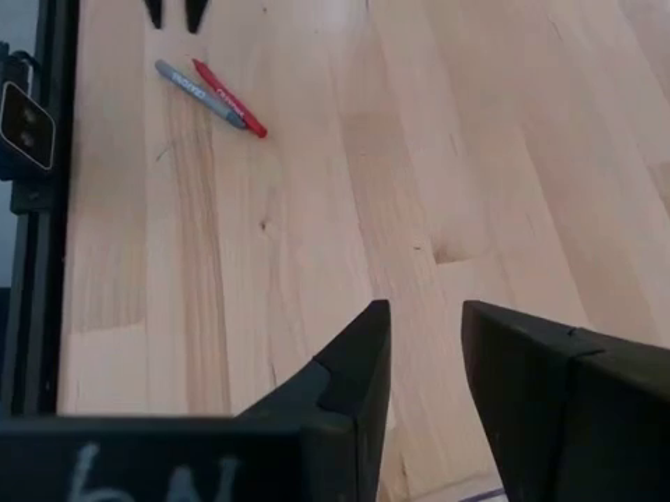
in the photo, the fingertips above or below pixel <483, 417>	above
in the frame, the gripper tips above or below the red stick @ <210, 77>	below
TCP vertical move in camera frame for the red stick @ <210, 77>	up
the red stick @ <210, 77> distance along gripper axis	276 millimetres
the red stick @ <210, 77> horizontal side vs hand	left
